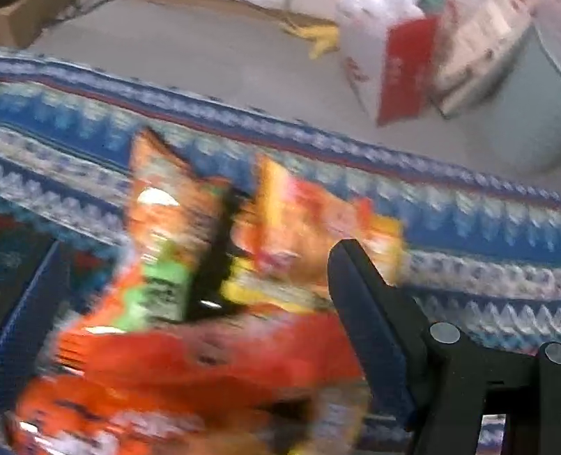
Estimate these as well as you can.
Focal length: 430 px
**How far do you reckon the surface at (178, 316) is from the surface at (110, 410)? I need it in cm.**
7.5 centimetres

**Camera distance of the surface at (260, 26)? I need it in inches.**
34.5 inches

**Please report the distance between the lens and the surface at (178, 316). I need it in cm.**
24.8 centimetres

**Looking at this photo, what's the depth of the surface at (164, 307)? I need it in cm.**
24.2 centimetres

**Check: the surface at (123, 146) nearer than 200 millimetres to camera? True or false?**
false

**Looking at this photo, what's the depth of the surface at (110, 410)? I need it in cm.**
18.8 centimetres

